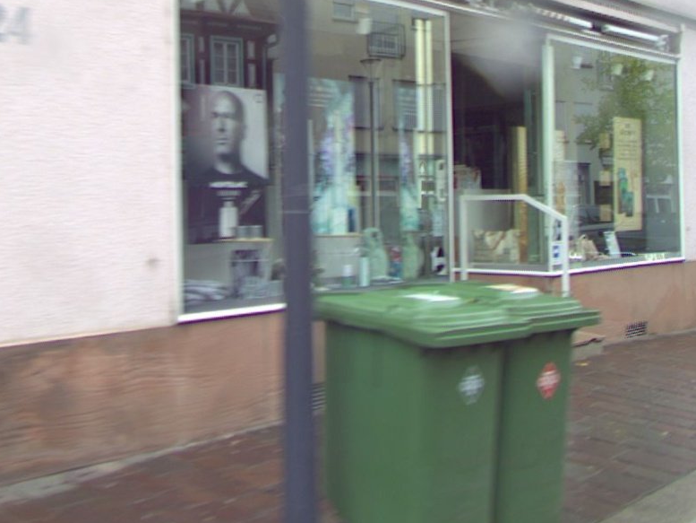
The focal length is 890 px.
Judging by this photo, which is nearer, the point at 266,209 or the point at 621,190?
the point at 266,209

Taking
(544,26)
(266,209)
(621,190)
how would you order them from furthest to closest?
(621,190), (544,26), (266,209)

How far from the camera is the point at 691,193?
11.0m

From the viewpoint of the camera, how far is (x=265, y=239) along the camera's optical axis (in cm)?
731

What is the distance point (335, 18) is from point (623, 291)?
4153 mm

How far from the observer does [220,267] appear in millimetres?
6876

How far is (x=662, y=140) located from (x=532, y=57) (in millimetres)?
1874

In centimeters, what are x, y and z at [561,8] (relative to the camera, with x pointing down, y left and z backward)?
(-228, -193, -877)

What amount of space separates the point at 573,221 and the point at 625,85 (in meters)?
3.34

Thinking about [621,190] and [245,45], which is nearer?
[245,45]

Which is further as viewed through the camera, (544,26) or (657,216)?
(657,216)

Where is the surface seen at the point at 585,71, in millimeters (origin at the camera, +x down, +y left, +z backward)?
(-2048, -2557, -10537)

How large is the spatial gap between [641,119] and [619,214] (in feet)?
3.59

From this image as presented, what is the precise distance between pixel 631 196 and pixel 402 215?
433 cm

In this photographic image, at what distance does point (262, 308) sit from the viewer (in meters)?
5.81

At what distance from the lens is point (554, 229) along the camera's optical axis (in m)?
8.64

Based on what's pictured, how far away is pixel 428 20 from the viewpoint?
25.5 ft

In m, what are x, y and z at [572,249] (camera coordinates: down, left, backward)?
(-0.12, -1.95, -8.62)

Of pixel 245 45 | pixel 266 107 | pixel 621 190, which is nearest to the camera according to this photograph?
pixel 266 107

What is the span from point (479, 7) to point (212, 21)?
266 centimetres

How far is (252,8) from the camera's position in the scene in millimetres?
6922

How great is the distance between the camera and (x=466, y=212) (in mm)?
8998

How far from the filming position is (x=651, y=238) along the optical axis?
36.2ft
